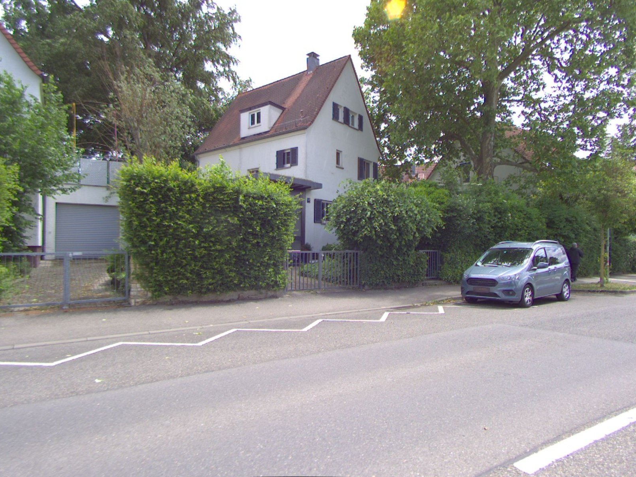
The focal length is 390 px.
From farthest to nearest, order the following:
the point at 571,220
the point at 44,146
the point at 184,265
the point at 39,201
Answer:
1. the point at 571,220
2. the point at 39,201
3. the point at 44,146
4. the point at 184,265

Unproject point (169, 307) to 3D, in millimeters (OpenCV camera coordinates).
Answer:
(-3393, 1512, 8757)

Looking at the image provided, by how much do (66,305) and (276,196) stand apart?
542cm

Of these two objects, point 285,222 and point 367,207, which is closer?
point 285,222

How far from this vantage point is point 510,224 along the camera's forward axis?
1637 centimetres

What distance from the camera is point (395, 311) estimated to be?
30.8 ft

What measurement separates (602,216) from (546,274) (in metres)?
6.91

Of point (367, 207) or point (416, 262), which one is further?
point (416, 262)

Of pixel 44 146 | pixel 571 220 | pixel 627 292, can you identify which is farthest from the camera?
pixel 571 220

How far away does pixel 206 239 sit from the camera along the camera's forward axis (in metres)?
9.43

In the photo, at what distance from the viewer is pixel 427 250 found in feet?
49.2

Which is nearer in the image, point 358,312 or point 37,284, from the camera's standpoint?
point 358,312

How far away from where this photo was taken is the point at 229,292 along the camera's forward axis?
9972 mm

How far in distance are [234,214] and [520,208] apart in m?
12.9

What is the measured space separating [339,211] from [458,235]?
529 cm

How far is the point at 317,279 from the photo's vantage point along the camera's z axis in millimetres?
11652

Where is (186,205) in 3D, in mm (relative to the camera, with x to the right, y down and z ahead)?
(-3076, -746, 9020)

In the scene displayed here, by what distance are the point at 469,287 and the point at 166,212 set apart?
8.15m

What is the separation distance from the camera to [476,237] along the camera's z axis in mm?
15623

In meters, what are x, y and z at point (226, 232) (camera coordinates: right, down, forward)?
(-2.31, -0.14, 9.76)

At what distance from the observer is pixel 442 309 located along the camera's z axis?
977 cm

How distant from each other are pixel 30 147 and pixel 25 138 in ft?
5.24

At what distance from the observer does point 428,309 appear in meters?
9.75
